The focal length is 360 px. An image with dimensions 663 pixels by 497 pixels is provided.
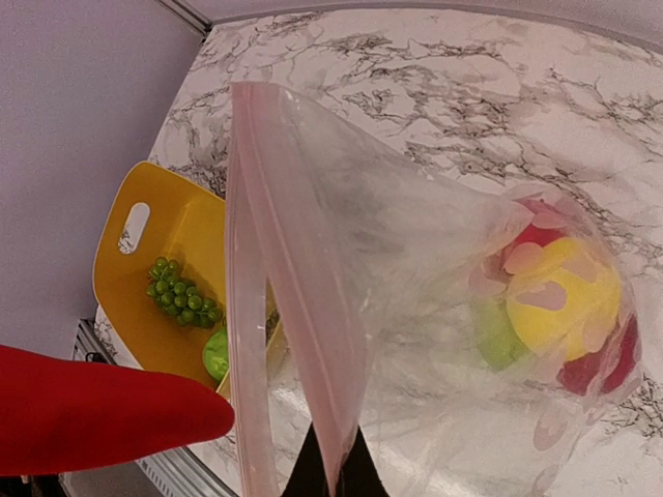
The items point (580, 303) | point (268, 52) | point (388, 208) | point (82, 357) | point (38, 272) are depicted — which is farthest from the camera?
point (82, 357)

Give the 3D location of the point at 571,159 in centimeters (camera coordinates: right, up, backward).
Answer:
(24.1, 8.3, -28.3)

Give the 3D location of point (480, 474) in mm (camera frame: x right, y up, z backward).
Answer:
(150, -219, -270)

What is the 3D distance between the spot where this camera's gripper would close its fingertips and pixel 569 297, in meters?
0.25

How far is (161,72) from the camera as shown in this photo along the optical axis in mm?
666

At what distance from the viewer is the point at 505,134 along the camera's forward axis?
1.055 feet

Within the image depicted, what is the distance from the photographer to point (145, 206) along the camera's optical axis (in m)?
0.60

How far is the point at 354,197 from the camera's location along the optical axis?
39.2cm

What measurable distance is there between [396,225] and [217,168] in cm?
29.9

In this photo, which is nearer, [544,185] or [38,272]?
[544,185]

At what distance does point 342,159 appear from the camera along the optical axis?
0.41 m

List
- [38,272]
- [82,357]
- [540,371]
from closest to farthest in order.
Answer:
[540,371] < [38,272] < [82,357]

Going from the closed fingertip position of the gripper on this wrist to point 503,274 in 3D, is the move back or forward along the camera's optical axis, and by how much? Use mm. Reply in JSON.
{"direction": "forward", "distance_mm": 192}

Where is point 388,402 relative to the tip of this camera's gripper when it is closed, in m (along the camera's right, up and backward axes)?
(0.064, -0.103, -0.232)

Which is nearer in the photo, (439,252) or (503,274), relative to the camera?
(503,274)

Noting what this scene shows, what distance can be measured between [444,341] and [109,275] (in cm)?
45.1

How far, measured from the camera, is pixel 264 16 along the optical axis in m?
0.56

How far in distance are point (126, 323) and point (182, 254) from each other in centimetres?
14.2

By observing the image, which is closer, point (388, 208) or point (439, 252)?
point (439, 252)

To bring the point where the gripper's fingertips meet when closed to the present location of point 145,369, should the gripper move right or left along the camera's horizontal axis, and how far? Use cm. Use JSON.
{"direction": "left", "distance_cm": 19.9}

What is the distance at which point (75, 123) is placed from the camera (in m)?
0.56

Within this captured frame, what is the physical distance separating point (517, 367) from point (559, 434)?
0.08 metres

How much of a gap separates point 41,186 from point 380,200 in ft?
2.08

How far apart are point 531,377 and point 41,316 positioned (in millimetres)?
863

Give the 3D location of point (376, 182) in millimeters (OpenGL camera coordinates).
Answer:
(59, 68, -384)

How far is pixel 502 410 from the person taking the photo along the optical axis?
27.6 cm

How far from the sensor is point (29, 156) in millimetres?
501
